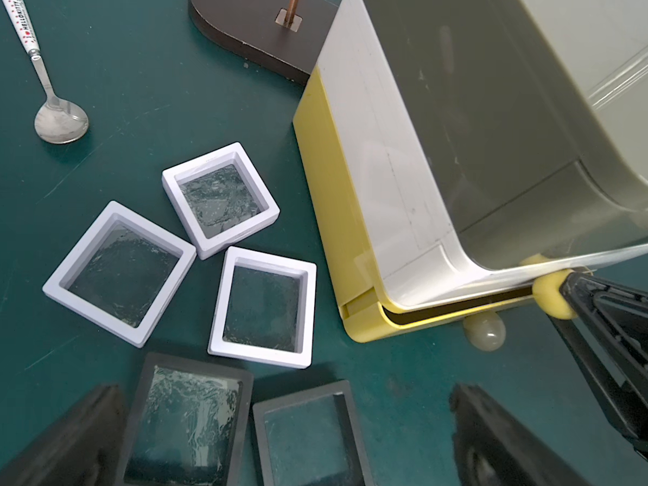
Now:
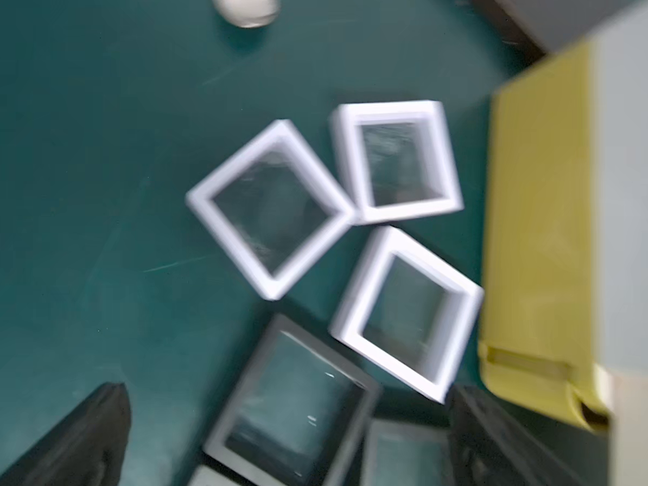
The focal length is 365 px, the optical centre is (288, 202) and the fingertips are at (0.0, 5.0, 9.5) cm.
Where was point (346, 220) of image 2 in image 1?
[189, 257]
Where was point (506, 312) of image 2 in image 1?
[344, 273]
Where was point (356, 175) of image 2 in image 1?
[187, 220]
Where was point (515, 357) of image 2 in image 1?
[355, 303]
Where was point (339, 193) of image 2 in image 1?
[177, 239]
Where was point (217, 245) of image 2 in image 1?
[84, 321]
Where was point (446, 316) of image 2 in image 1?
[300, 297]
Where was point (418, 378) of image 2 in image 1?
[286, 354]
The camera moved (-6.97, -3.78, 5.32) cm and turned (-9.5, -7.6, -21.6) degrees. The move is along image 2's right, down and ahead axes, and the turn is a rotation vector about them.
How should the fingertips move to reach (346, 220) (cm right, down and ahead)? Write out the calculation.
Same point in image 1: (189, 257)
Lens distortion: small
Without the rotation = (189, 257) rotated by (9.5, 7.6, 21.6) degrees = (237, 167)
Shift in x = 237 - 346 = -109 px
Pixels from centre = 237 - 288 = -51 px
Depth = (focal length · move right - pixels from centre · move ahead) / shift = (365 · (-6.97) - (-51) · 5.32) / (-109) = (-2544.05 - (-271.32)) / (-109) = -2272.73 / (-109) = 20.9 cm
Right of the camera = (x - centre x) · depth / focal length = (346 - 288) · 20.9 / 365 = 3.3 cm
Down from the camera = (y - centre y) · depth / focal length = (220 - 202) · 20.9 / 365 = 1.0 cm
Offset = (right, down, depth) - fingertips = (3.3, 1.0, 20.9) - (0.0, 5.0, 9.5) = (3.3, -4.0, 11.4) cm
Is that point where the fingertips would close? no
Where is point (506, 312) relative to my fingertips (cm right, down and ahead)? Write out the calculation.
Same point in image 1: (344, 273)
Lens distortion: small
Without the rotation = (344, 273) rotated by (9.5, 7.6, 21.6) degrees = (373, 239)
Shift in x = 373 - 506 = -133 px
Pixels from centre = 373 - 288 = 85 px
Depth = (focal length · move right - pixels from centre · move ahead) / shift = (365 · (-6.97) - 85 · 5.32) / (-133) = (-2544.05 - 452.2) / (-133) = -2996.25 / (-133) = 22.5 cm
Right of the camera ≈ 13.4 cm
Down from the camera ≈ 6.4 cm
Offset = (right, down, depth) - fingertips = (13.4, 6.4, 22.5) - (0.0, 5.0, 9.5) = (13.4, 1.4, 13.0) cm
Is that point where the fingertips would close? no
